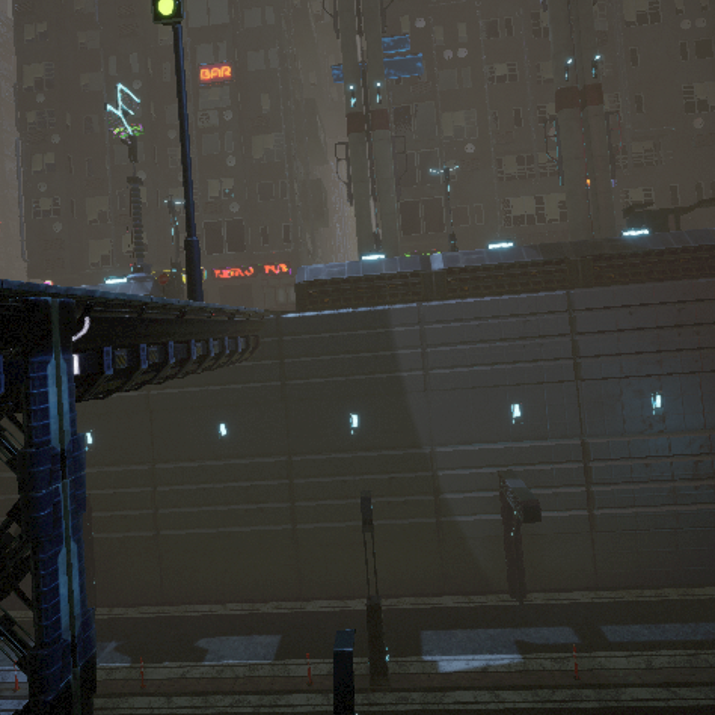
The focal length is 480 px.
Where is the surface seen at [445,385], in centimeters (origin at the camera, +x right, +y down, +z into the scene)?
(362, 102, 2010)

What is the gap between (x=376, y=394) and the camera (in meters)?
20.4

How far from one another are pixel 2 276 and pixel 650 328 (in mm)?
78021

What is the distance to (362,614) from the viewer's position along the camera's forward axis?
20.0 meters

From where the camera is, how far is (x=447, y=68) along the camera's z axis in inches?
1171

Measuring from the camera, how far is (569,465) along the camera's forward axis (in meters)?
20.0

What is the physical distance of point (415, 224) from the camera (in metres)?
29.3

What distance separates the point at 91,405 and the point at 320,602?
42.2ft

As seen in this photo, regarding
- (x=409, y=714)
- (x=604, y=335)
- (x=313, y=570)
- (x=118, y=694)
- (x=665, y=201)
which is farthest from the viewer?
(x=665, y=201)

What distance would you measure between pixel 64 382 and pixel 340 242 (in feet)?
170

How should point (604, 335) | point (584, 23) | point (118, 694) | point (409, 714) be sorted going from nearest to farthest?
point (409, 714), point (118, 694), point (604, 335), point (584, 23)

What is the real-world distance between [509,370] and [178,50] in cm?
1614

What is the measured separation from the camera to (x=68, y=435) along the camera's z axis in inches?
322

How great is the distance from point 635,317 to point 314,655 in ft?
56.9

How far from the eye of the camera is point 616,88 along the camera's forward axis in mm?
29128

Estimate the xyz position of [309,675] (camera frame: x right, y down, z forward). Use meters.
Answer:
(-1.52, 9.93, 16.46)

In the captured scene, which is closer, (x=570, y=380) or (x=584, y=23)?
(x=570, y=380)

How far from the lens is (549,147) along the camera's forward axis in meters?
29.8

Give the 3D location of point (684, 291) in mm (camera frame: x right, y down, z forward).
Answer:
(12946, -2705, 19167)

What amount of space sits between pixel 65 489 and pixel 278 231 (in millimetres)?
25636

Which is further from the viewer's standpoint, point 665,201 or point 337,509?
point 665,201

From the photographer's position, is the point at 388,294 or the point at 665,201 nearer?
the point at 388,294

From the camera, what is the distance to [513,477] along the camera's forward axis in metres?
19.2
